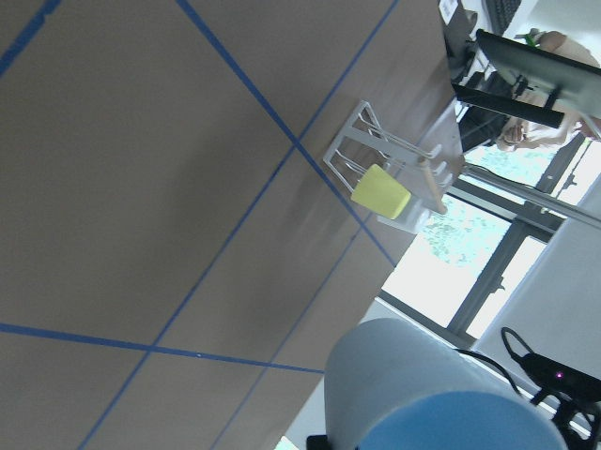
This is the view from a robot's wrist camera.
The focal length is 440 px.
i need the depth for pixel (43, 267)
0.475 m.
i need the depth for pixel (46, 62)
0.387 m.
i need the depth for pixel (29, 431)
0.566 m.
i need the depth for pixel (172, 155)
0.536 m.
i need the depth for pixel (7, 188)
0.410 m.
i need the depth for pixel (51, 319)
0.512 m.
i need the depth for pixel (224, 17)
0.505 m.
